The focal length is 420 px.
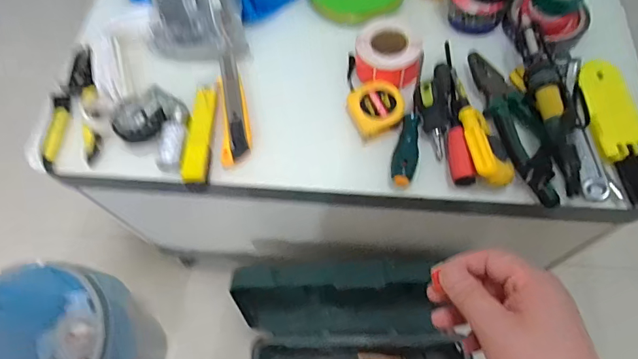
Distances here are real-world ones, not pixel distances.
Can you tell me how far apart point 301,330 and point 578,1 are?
23.46 inches

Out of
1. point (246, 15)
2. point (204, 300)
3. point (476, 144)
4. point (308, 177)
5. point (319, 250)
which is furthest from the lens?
point (204, 300)

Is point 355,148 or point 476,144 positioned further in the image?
point 355,148

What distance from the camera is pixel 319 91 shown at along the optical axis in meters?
0.510

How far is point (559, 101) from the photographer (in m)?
0.402

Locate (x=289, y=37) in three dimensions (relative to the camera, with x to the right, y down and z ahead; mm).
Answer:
(-38, -180, 539)

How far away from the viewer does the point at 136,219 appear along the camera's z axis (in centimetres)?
66.6

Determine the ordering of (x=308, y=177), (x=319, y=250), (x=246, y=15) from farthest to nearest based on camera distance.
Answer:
(x=319, y=250) > (x=246, y=15) > (x=308, y=177)

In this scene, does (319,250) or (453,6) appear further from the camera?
(319,250)

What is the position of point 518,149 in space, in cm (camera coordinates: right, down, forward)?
(20.1, -3.0, 42.1)

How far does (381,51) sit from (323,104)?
9.0cm

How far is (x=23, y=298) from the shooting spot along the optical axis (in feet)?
2.250

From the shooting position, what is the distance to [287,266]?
1.936 ft

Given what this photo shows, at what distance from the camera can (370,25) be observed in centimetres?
48.3

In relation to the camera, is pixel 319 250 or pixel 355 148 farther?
pixel 319 250

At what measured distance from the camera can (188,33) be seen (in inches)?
19.43

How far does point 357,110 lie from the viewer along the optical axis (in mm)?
457

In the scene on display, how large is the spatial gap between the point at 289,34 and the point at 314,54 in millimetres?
43

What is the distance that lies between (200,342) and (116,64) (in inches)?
22.30

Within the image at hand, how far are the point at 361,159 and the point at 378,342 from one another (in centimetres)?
37.7

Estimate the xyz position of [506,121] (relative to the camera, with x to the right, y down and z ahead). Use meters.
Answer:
(0.195, -0.060, 0.435)

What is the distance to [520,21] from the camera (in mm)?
488

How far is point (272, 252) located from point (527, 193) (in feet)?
1.294
